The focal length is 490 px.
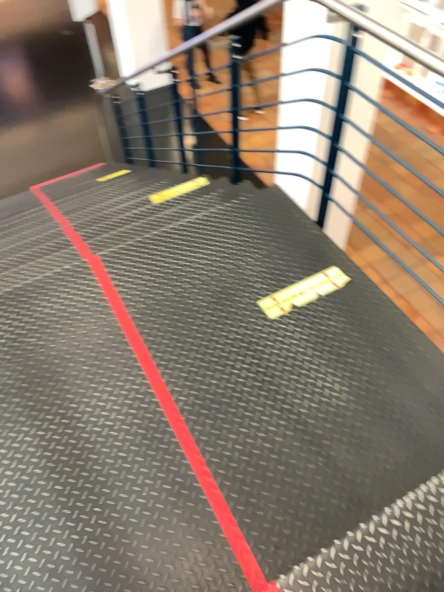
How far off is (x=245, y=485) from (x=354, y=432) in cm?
42

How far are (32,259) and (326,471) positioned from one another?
2.04 metres

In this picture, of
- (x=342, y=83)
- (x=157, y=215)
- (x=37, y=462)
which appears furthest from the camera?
(x=157, y=215)

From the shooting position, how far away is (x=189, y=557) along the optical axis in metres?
1.48

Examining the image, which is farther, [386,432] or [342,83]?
[342,83]

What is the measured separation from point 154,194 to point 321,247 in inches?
60.0

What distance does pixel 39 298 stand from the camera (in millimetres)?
2205

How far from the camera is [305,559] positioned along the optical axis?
4.60 ft

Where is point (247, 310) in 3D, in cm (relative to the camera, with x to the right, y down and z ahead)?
(11, 8, 207)

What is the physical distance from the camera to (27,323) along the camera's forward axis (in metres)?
2.09

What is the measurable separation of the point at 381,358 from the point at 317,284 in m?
0.42

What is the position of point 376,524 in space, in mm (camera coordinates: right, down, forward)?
(434, 655, 1375)

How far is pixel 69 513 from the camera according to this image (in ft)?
5.17

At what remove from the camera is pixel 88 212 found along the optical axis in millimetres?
3252

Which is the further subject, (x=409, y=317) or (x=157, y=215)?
(x=157, y=215)

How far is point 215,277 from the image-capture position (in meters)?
2.18

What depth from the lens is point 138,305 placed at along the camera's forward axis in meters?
2.10

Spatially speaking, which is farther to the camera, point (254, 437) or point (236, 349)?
point (236, 349)

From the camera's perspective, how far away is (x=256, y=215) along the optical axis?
7.94 feet

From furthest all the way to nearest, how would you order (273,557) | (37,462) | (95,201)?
(95,201), (37,462), (273,557)

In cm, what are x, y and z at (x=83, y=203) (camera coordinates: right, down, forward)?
(-102, -64, 364)

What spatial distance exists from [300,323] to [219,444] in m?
0.60

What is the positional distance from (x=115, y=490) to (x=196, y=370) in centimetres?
51
